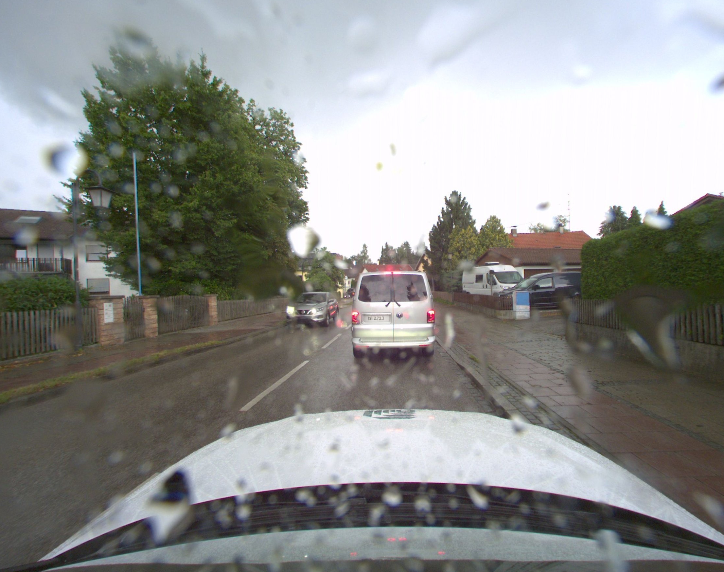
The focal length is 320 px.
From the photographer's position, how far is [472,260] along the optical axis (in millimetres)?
26540

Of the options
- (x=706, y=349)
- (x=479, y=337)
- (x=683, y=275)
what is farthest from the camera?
(x=479, y=337)

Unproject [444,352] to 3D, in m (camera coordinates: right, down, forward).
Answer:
(2.01, 1.59, 7.47)

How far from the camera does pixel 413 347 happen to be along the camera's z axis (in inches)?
256

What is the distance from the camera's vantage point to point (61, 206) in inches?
561

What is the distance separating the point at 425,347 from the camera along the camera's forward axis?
6491mm

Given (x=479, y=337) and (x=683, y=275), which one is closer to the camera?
(x=683, y=275)

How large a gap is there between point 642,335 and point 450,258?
66.2 ft

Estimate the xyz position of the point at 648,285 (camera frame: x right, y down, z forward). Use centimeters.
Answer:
(516, -1, 531)

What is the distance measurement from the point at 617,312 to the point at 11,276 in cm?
1358

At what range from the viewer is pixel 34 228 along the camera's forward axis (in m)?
27.9

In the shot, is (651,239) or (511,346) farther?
(511,346)

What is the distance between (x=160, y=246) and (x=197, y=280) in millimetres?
2238

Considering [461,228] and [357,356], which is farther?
[461,228]

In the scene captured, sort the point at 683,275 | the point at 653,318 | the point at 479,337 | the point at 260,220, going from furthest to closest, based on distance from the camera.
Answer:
the point at 260,220 → the point at 479,337 → the point at 653,318 → the point at 683,275

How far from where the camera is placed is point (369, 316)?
22.0 feet

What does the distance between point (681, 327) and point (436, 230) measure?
28.3 meters

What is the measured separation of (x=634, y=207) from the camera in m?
49.6

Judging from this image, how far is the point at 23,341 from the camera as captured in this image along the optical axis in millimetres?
7887

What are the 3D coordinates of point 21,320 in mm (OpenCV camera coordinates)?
(-7581, 776, 7723)

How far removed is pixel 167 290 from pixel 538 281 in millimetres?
17130

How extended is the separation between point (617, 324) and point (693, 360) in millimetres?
1767

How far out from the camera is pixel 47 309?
8355mm
